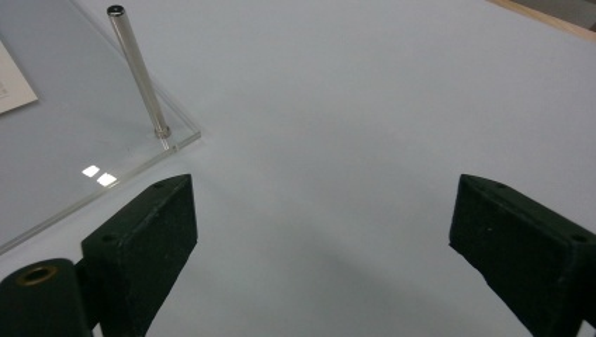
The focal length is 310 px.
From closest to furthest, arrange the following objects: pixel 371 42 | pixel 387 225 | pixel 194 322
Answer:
pixel 194 322 → pixel 387 225 → pixel 371 42

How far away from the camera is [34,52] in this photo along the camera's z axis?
7.11 inches

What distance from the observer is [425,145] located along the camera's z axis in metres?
0.180

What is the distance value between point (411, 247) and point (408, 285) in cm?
1.8

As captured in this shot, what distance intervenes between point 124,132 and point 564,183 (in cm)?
24.8

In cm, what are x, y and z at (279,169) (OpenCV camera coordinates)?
(-0.9, 0.1, 15.8)

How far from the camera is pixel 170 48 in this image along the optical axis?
7.79 inches

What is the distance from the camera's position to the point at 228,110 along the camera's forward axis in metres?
0.176

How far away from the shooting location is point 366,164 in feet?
0.545

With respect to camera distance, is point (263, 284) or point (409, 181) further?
point (409, 181)

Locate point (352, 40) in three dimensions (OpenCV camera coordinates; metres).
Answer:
(0.041, -0.096, 0.228)

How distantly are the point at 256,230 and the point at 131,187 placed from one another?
0.062m

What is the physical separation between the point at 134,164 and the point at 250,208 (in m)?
0.061

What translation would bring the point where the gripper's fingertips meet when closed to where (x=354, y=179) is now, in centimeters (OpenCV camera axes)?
(2.1, -0.1, 4.8)

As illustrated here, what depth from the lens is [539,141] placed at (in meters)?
0.194

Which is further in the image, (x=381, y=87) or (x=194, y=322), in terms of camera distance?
(x=381, y=87)

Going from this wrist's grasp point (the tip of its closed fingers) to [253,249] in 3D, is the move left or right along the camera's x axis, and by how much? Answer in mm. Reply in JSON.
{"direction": "left", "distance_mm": 28}

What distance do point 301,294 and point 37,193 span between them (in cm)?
12.5

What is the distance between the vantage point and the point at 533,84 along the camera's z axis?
8.89 inches

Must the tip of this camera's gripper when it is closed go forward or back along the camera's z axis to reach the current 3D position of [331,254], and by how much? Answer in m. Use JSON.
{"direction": "forward", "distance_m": 0.024}

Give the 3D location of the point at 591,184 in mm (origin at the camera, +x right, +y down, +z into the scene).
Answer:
(173, 10, 180)

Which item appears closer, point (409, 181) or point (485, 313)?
point (485, 313)

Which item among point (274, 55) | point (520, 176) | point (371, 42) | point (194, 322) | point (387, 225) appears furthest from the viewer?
point (371, 42)

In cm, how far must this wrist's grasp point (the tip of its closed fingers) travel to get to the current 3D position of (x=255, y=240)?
4.4

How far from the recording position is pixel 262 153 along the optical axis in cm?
16.2

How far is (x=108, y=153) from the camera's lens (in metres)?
0.150

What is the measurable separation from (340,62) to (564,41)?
0.700 feet
